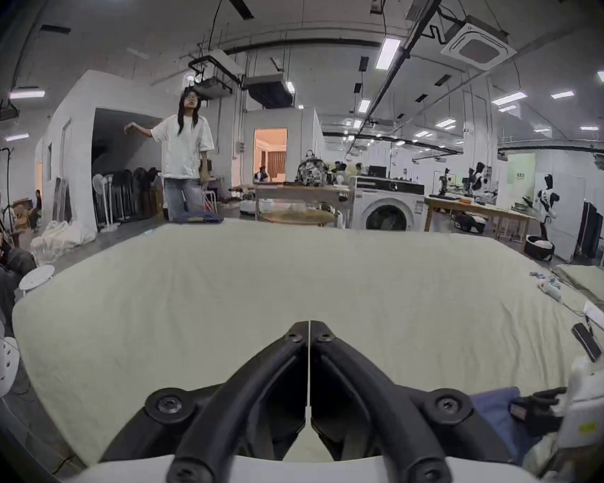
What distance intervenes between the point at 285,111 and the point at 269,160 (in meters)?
1.794

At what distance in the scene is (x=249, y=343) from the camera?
0.999 feet

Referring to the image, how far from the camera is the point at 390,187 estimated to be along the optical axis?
4.605ft

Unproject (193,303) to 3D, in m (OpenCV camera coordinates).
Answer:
(-0.234, 0.134, 0.380)

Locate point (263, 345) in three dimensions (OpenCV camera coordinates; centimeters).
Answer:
(-6.5, 17.6, 30.7)

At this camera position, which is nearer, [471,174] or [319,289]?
[319,289]

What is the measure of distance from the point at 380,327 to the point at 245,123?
7.171 meters

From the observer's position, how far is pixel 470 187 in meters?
3.358

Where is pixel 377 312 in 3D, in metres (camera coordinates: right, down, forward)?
(0.162, 0.156, 0.399)

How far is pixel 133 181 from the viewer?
3371 mm

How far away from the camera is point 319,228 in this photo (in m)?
1.035

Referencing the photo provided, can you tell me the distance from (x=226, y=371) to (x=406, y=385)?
27.3 cm

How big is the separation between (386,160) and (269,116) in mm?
4794

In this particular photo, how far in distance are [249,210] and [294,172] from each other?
9.548 ft

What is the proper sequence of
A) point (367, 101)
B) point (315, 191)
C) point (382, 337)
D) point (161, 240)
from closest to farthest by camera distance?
1. point (382, 337)
2. point (161, 240)
3. point (315, 191)
4. point (367, 101)

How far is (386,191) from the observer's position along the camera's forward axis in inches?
55.78

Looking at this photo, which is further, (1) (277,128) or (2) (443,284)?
(1) (277,128)

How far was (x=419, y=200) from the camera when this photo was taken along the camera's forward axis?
139.8 centimetres

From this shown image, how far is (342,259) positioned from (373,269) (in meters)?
0.115

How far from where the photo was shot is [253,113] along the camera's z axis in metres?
5.705

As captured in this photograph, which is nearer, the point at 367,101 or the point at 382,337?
the point at 382,337

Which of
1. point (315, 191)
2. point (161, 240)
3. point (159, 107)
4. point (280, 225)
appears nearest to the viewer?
point (161, 240)

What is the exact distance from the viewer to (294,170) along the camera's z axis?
6.166 meters
